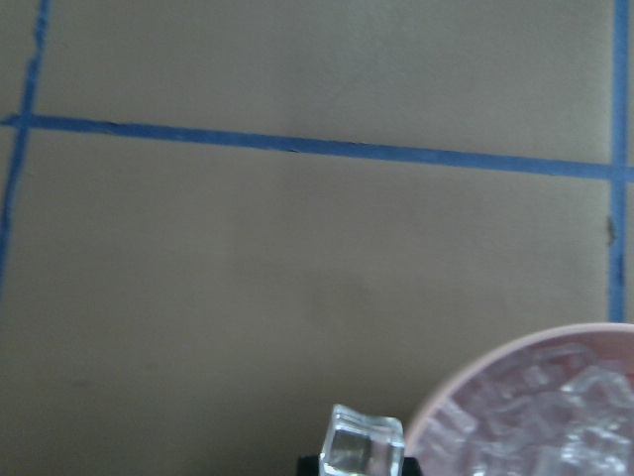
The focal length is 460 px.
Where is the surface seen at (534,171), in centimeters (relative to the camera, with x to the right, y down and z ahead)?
(14.1, -4.3, 29.8)

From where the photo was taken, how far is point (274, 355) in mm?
293

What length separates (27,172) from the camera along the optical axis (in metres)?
0.32

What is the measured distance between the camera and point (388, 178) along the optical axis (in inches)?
11.92

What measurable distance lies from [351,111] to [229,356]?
181 millimetres

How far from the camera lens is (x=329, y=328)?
11.54 inches

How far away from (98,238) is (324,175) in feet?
0.52

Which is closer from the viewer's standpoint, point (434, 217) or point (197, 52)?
point (434, 217)

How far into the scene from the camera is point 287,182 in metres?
0.31

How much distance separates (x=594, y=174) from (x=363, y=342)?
185 millimetres

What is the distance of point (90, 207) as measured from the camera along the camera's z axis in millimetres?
312

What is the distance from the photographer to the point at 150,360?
0.30 m

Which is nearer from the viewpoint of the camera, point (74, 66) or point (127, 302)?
point (127, 302)

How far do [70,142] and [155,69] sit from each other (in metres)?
0.08

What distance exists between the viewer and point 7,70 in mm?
329

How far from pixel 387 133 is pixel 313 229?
8.1 cm

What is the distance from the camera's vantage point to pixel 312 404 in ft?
0.94

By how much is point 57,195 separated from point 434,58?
0.900 feet

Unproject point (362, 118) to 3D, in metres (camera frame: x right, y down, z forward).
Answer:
(0.030, -0.079, 0.309)

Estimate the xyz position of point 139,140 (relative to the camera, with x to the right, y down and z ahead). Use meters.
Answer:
(-0.124, -0.066, 0.316)

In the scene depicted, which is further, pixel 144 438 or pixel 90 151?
pixel 90 151
